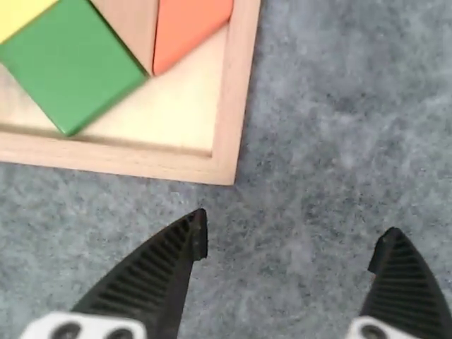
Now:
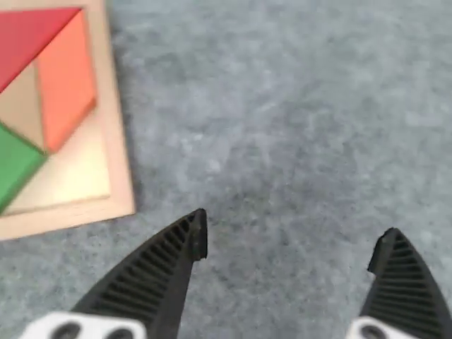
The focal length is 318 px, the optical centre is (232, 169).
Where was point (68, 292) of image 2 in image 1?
[132, 244]
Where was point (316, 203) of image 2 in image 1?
[439, 239]
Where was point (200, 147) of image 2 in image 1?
[332, 125]
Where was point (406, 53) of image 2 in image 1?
out of view
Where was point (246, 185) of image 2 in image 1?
[368, 191]
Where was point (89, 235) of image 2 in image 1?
[171, 190]
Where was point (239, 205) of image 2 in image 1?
[349, 212]
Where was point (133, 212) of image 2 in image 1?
[230, 183]
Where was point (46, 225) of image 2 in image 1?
[129, 167]
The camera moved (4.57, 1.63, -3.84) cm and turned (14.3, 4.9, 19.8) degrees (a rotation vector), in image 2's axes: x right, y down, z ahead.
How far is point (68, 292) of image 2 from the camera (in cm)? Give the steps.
Match in image 1: (132, 244)
Lens distortion: small
Without the rotation = (132, 244) rotated by (-14.3, -4.9, -19.8) degrees = (140, 378)
Disparity in y = 378 - 292 = 86 px
Pixels from centre = 378 - 169 = 209 px
Depth = (focal length × move down - pixels from centre × move ahead) / disparity = (318 × 1.63 - 209 × (-3.84)) / 86 = (518.34 - (-802.56)) / 86 = 1320.9 / 86 = 15.4 cm
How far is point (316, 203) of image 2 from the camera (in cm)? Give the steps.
Match in image 1: (439, 239)
Lens distortion: small
Without the rotation = (439, 239) rotated by (-14.3, -4.9, -19.8) degrees = (438, 247)
Disparity in x = 438 - 316 = 122 px
Pixels from centre = 438 - 232 = 206 px
Depth = (focal length × move right - pixels from centre × move ahead) / disparity = (318 × 4.57 - 206 × (-3.84)) / 122 = (1453.26 - (-791.04)) / 122 = 2244.3 / 122 = 18.4 cm
